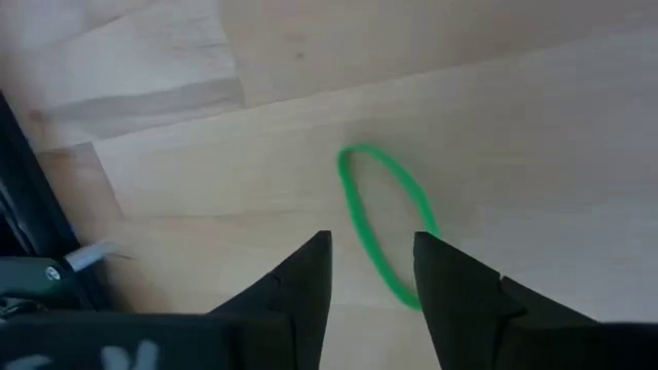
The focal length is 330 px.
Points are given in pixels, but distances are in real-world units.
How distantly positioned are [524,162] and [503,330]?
6.9 centimetres

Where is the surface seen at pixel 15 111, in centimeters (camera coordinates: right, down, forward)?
(-18.3, -4.5, 19.1)

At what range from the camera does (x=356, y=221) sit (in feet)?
0.449

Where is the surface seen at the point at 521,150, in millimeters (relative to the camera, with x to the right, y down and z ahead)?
(61, -12, 106)

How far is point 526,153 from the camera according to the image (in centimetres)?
10.6

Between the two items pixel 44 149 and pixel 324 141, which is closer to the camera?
pixel 324 141

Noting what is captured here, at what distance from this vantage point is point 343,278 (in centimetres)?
15.1

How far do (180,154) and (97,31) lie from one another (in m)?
0.065

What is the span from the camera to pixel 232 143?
0.475 feet

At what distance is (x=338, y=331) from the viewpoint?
16.5 centimetres

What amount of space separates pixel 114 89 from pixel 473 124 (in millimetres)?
160

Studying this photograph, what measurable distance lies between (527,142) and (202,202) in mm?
142

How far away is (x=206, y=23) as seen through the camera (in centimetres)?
12.8

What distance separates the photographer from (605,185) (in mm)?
101

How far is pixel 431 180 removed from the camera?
4.71 inches

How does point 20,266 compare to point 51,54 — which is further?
point 20,266

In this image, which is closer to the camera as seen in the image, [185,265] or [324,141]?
[324,141]

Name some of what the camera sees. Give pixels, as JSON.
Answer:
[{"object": "green rubber band", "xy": [388, 223]}]
